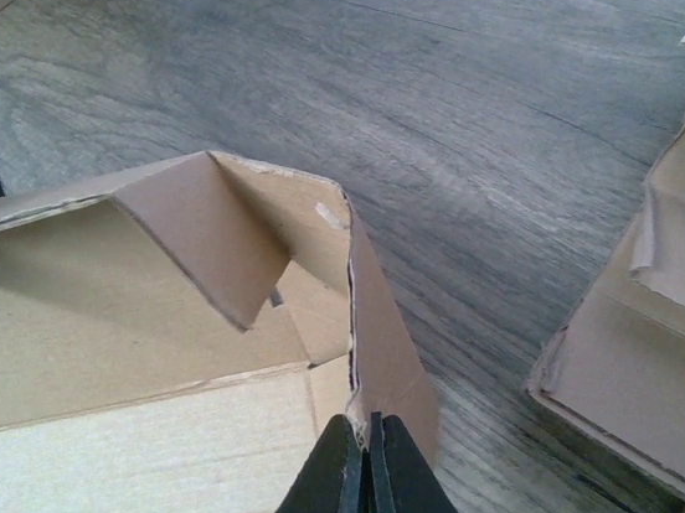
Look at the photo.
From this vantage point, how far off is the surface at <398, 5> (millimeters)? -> 317 millimeters
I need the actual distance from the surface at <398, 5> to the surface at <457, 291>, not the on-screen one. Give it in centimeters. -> 21.1 centimeters
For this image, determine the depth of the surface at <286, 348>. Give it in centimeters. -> 19.6 centimeters
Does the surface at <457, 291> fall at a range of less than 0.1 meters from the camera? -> Nope
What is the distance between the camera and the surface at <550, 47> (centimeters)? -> 26.6 centimeters
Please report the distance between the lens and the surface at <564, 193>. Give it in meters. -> 0.218 meters
